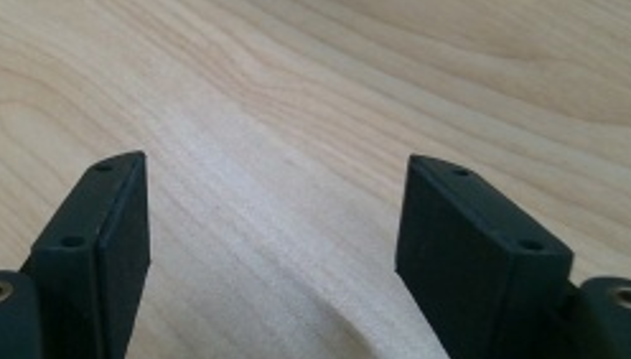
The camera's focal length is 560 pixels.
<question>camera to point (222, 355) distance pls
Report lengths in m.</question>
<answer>0.114</answer>
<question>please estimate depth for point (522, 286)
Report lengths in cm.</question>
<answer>7.5</answer>
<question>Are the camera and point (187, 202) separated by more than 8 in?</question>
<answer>nope</answer>
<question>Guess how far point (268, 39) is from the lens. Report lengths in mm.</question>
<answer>170</answer>
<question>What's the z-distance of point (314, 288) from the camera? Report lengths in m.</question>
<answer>0.126</answer>
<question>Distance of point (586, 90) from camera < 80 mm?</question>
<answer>nope</answer>
